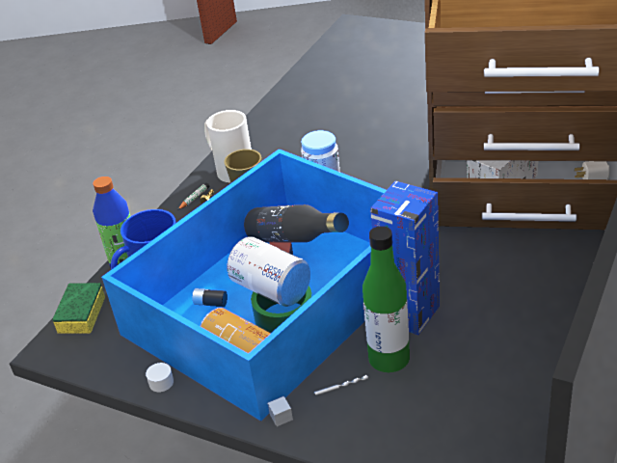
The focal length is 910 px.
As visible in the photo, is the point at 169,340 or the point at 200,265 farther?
the point at 200,265

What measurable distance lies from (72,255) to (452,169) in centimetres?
136.5

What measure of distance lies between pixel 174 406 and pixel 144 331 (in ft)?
0.42

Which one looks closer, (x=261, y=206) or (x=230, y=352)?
(x=230, y=352)

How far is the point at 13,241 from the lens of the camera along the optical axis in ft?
8.89

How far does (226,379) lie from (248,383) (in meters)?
0.05

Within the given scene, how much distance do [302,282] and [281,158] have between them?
29.9cm

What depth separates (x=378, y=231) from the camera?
1.18 m

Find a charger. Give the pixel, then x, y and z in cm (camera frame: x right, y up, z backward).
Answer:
[593, 170], at (49.0, 10.5, -156.3)

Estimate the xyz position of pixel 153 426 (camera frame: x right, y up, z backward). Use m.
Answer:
(-0.356, -0.449, -2.087)

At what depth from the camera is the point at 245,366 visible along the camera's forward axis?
1194 millimetres

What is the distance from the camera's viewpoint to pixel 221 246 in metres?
1.52

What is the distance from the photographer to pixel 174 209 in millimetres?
1668

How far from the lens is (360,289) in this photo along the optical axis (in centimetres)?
134.2

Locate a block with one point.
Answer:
(280, 411)

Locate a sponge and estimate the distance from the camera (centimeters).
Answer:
[79, 308], 143.0 centimeters

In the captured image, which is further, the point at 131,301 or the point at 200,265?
the point at 200,265

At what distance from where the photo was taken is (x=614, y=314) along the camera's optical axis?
1.16 m

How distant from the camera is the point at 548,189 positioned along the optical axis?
1453mm

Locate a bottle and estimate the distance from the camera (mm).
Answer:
(292, 223), 1418 mm

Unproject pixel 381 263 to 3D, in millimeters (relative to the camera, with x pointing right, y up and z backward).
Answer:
(96, -42, -1193)
